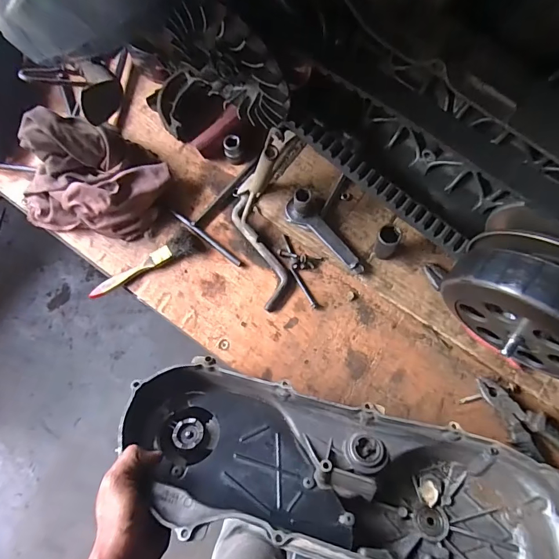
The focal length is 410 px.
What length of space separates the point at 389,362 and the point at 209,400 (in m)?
0.24

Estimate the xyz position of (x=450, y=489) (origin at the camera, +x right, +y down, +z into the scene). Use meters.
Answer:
(0.197, 0.242, 0.467)

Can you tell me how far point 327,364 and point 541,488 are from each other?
0.26 metres

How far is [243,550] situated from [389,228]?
57.0 cm

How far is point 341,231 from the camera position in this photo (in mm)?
580

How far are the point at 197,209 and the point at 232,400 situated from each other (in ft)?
0.93

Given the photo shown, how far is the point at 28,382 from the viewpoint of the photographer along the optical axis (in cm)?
123.8

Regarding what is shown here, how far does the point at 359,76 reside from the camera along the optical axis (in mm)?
339

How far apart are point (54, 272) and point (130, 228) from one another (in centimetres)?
94.4

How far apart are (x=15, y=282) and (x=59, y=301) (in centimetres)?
18.6

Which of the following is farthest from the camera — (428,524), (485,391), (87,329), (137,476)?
(87,329)

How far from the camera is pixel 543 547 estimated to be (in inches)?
15.66

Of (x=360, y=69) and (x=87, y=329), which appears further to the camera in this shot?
(x=87, y=329)

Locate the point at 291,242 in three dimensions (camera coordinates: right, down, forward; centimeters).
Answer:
(1.8, -5.3, 58.1)

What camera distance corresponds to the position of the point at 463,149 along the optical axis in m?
0.24

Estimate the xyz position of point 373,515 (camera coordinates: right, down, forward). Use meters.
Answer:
(0.106, 0.265, 0.457)

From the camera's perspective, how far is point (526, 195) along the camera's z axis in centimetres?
23.7

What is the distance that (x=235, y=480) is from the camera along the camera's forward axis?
0.45 m

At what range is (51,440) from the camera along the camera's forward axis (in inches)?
46.78

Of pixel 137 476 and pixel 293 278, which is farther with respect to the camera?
pixel 293 278

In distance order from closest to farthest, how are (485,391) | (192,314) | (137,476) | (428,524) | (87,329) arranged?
(137,476)
(428,524)
(485,391)
(192,314)
(87,329)

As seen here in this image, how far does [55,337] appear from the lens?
1287mm

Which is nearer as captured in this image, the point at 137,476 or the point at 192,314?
the point at 137,476
